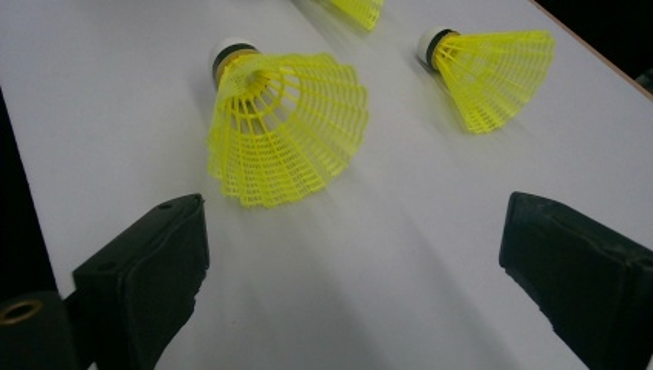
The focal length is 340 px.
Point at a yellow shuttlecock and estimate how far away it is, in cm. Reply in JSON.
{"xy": [490, 65], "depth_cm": 21.6}
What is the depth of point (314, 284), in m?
0.128
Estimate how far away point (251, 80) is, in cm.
16.1
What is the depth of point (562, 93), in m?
0.290
